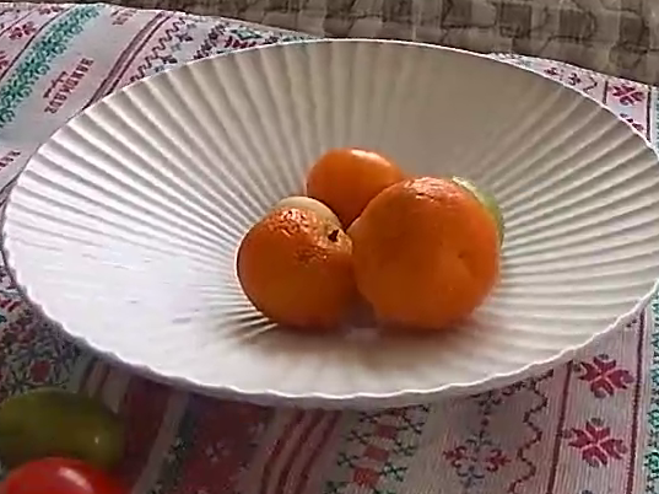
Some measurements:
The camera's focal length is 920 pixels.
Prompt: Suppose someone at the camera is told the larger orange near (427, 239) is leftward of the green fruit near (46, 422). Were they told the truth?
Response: No

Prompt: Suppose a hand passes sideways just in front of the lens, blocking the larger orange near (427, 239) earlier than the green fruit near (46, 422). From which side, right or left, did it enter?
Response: Right

